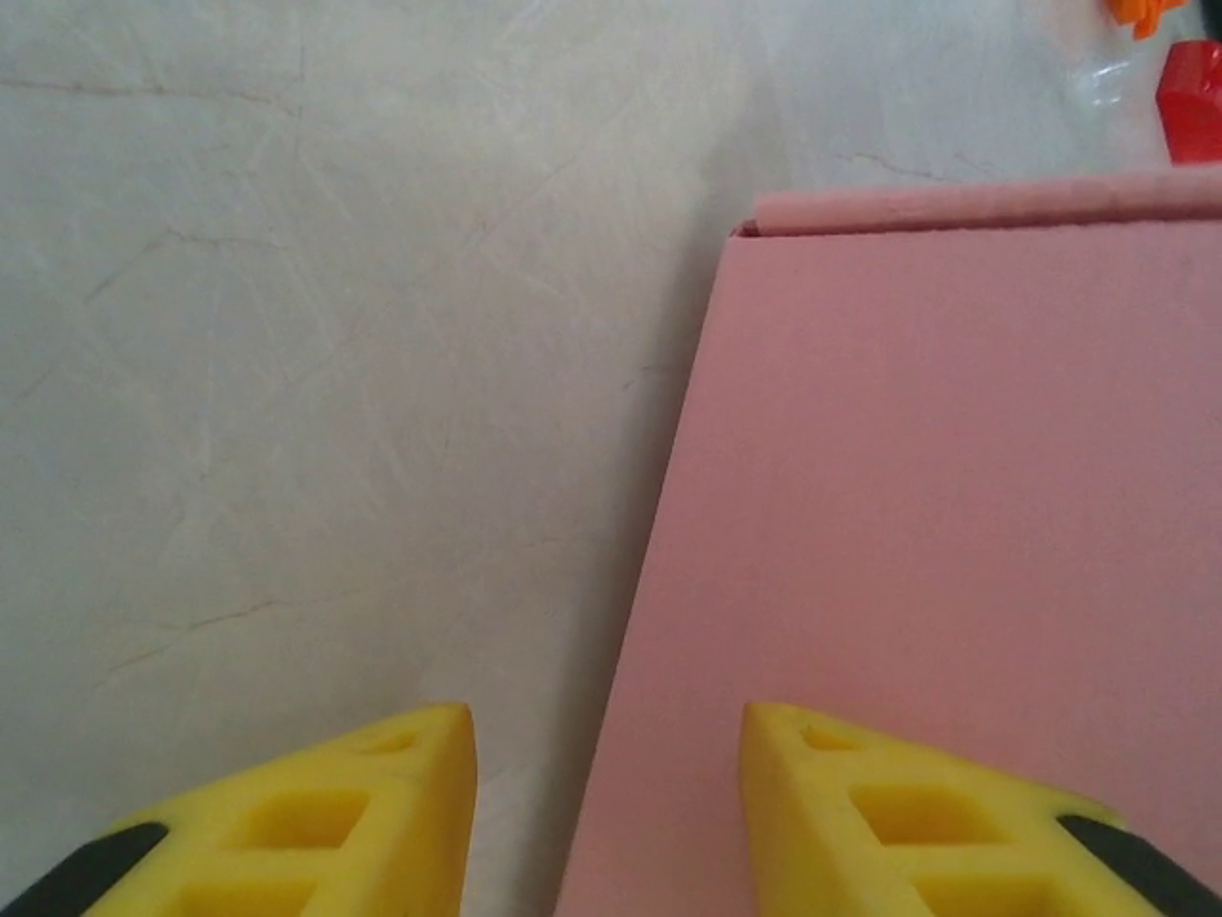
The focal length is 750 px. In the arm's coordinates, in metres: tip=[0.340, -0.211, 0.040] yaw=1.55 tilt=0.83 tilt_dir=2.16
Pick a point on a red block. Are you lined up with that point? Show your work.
Red block: pixel (1190, 90)
Spot straight below the gripper: (508, 702)
Error right in the picture: about 0.301 m
Error up in the picture: about 0.173 m
Picture right, in the arm's axes = (cos(yaw), sin(yaw)) = (cos(1.55), sin(1.55)) = (0.021, 1.000)
Picture up, in the arm's axes = (-sin(yaw), cos(yaw)) = (-1.000, 0.021)
Move = error right * picture right + error up * picture up = 0.301 * (0.021, 1.000) + 0.173 * (-1.000, 0.021) = (-0.167, 0.305) m
Goal = tip + move = (0.340, -0.211) + (-0.167, 0.305) = (0.173, 0.094) m
Distance to move = sqrt((-0.167)^2 + 0.305^2) = 0.348 m
Lined up (within 0.02 m)? 0.348 >= 0.02, so no
